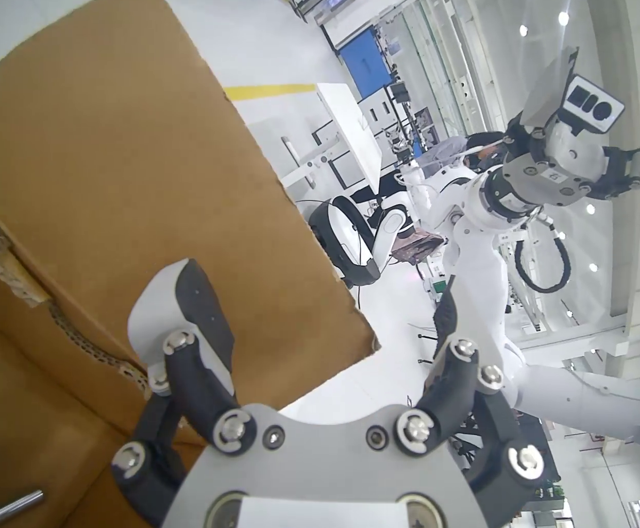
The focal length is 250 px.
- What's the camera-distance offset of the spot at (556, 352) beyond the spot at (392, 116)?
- 2.51 meters
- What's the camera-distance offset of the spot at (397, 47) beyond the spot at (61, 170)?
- 6.32 meters
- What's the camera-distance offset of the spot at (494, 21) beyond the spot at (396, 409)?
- 4.97 meters
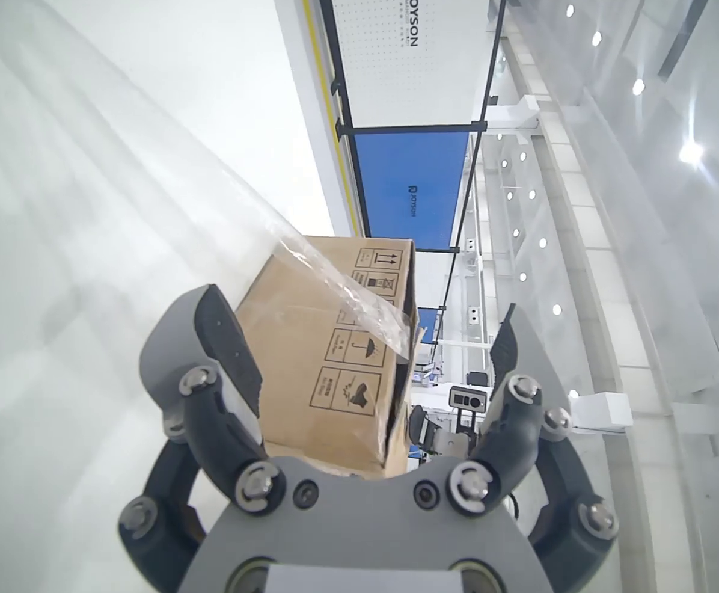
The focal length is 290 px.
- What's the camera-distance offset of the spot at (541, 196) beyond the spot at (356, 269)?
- 8.42 meters
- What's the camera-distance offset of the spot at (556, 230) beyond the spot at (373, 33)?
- 6.63 meters
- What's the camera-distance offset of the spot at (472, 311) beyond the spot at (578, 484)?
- 8.40 meters
